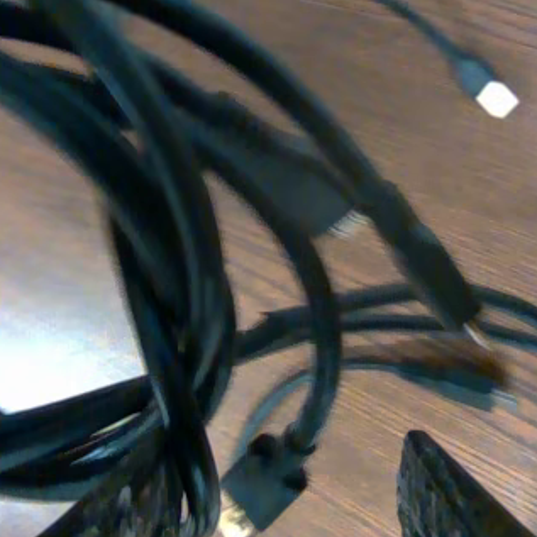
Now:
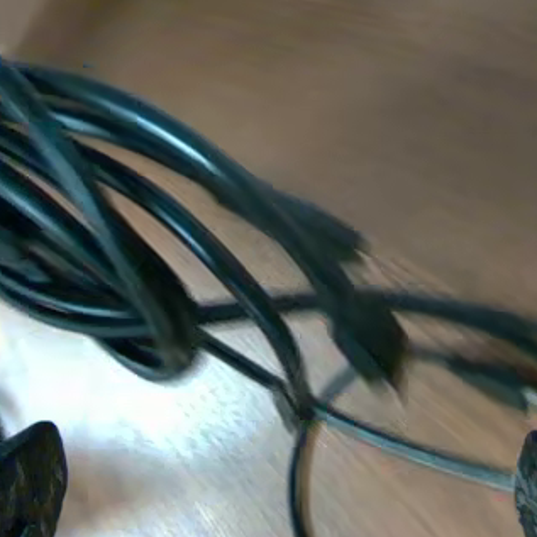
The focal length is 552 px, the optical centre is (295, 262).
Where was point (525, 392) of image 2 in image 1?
[492, 392]
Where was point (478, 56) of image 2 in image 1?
[370, 7]
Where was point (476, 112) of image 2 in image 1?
[379, 74]
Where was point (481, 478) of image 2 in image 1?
hidden
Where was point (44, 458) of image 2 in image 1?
on the gripper
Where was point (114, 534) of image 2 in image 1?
out of view
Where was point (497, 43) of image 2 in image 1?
out of view
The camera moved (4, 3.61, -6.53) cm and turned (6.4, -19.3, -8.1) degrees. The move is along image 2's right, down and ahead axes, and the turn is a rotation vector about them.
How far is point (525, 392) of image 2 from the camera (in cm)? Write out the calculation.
Same point in image 1: (492, 392)
Lens distortion: small
With the camera's turn undone = (492, 392) rotated by (-6.4, 19.3, 8.1) degrees = (722, 544)
Shift in x = 722 - 525 = 197 px
Pixels from centre = 722 - 295 = 427 px
Depth = (focal length * move right - pixels from centre * move ahead) / shift = (552 * 4 - 427 * (-6.53)) / 197 = (2208 - (-2788.31)) / 197 = 4996.31 / 197 = 25.4 cm
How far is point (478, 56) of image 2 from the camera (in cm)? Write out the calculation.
Same point in image 1: (370, 7)
Lens distortion: small
With the camera's turn undone = (370, 7) rotated by (-6.4, 19.3, 8.1) degrees = (603, 81)
Shift in x = 603 - 478 = 125 px
Pixels from centre = 603 - 295 = 308 px
Depth = (focal length * move right - pixels from centre * move ahead) / shift = (552 * 4 - 308 * (-6.53)) / 125 = (2208 - (-2011.24)) / 125 = 4219.24 / 125 = 33.8 cm
